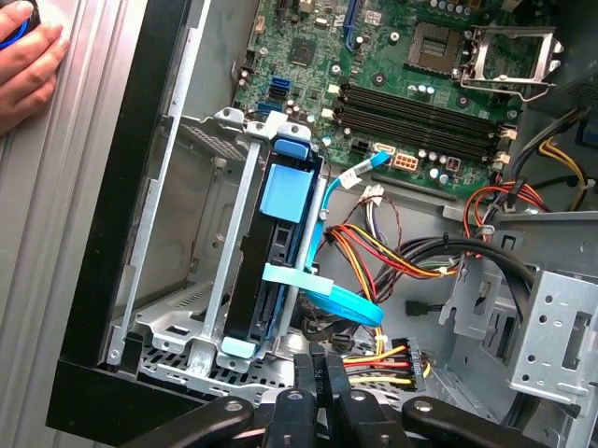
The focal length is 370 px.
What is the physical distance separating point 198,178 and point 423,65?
21.5 centimetres

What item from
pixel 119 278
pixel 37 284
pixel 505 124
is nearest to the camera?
pixel 119 278

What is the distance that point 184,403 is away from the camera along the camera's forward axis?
0.174 meters

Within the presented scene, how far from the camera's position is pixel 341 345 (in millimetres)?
278

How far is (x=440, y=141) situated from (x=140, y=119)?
0.793 ft

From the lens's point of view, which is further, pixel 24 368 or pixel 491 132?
pixel 24 368

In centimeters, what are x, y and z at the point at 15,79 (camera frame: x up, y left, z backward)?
(13.4, 25.5, -32.8)

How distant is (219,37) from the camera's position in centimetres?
26.6

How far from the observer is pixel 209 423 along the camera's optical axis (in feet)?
0.302

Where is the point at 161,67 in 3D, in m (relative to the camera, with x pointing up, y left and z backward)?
(0.076, 0.065, -0.172)

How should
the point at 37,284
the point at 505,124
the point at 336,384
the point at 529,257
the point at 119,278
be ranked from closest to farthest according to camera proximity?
1. the point at 336,384
2. the point at 119,278
3. the point at 529,257
4. the point at 505,124
5. the point at 37,284

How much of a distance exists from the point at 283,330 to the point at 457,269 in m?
0.156

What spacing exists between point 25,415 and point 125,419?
0.920 feet

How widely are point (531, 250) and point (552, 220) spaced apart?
0.028 meters

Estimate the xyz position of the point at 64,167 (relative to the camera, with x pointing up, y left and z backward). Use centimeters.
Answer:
(6.0, 22.8, -35.5)

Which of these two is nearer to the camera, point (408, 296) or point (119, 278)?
point (119, 278)

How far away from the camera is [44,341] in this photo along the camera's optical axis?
0.361m

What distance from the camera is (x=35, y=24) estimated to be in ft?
1.079

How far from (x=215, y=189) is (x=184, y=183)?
0.223ft

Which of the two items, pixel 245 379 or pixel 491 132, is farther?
pixel 491 132

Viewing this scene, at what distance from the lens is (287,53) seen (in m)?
0.324

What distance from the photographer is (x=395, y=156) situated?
12.54 inches

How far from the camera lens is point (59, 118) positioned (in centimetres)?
35.4
